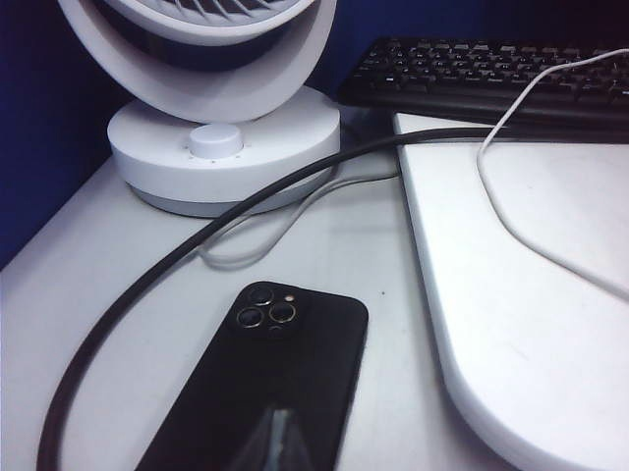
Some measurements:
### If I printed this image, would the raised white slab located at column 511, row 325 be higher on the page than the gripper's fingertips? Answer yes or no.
yes

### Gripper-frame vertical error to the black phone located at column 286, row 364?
down by 3.4 inches

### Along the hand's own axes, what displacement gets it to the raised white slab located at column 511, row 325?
right by 3.6 inches, then down by 2.1 inches, then forward by 3.6 inches

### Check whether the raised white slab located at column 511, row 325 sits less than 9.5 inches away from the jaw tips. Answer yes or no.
yes

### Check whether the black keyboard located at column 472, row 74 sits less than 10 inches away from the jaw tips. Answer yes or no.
no

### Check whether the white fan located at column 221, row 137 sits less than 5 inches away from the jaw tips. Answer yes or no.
no

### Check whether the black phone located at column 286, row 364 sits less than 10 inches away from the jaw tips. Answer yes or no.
yes

